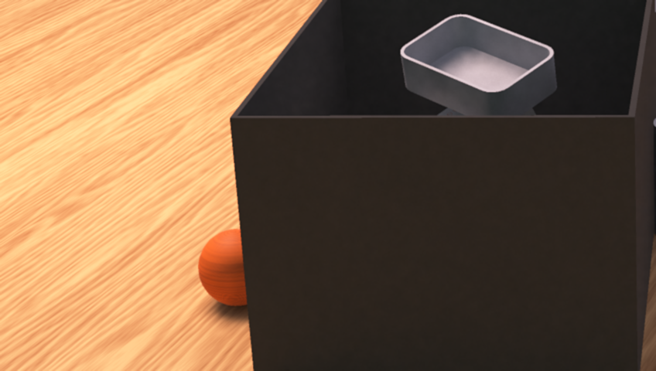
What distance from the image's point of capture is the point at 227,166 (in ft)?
6.28

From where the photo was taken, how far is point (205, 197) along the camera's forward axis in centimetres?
183.2

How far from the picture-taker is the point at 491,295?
136.6 cm

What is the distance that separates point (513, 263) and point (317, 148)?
169mm

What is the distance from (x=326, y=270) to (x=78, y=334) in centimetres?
26.9

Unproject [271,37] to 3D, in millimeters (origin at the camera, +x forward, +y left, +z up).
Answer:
(2378, 75, 195)

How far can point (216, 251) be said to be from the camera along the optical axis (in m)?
1.54

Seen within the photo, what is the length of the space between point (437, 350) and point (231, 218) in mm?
430

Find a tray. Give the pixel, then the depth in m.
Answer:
(479, 68), 1.593 m

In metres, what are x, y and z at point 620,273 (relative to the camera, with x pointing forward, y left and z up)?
(1.339, -0.216, -0.066)

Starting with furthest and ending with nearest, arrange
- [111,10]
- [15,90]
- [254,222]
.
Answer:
[111,10] → [15,90] → [254,222]

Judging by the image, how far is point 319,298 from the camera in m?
1.40

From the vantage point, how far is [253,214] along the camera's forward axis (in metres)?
1.38

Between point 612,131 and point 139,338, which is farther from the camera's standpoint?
point 139,338

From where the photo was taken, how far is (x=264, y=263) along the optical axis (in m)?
1.40

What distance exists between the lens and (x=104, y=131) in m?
2.05

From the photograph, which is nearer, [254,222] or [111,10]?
[254,222]

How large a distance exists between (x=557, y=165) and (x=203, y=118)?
2.687ft
